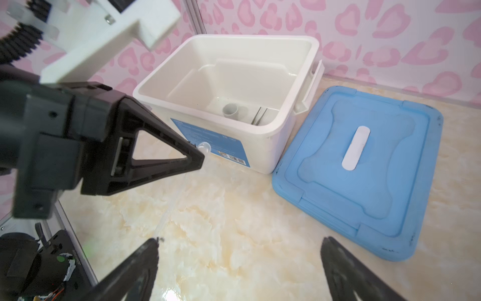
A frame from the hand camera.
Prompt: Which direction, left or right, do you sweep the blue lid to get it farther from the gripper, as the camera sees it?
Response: right

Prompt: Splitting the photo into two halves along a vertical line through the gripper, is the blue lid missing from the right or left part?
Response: left

